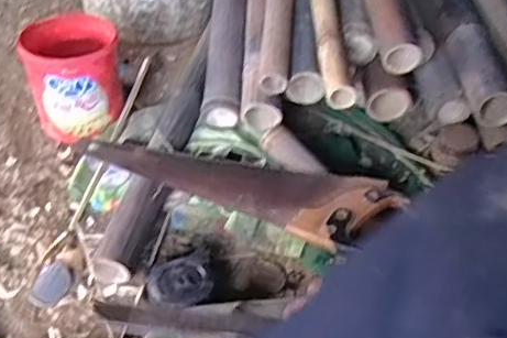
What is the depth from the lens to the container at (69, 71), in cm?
99.3
